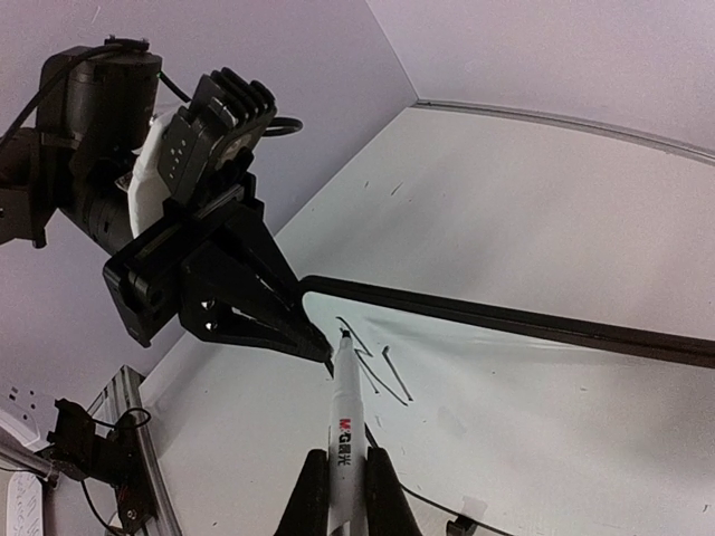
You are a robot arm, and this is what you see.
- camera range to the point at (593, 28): 13.0 inches
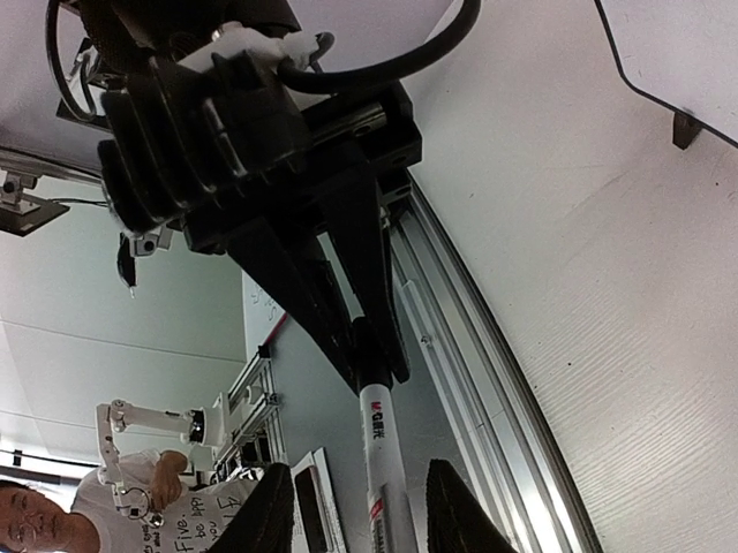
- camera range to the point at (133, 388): 76.0 inches
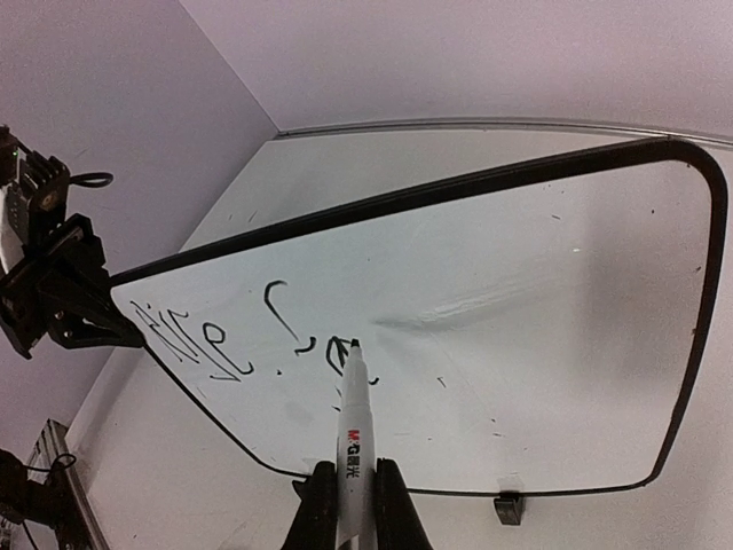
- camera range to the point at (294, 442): 9.8 inches
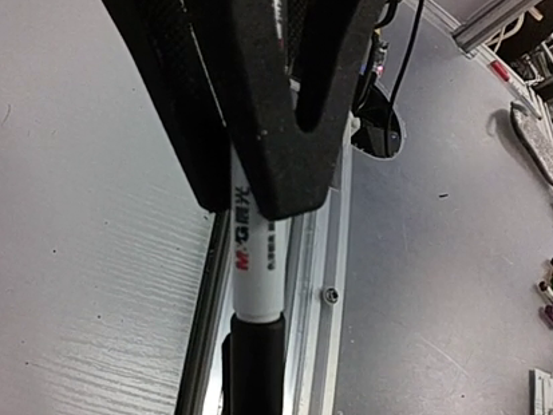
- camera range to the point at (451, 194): 17.6 inches
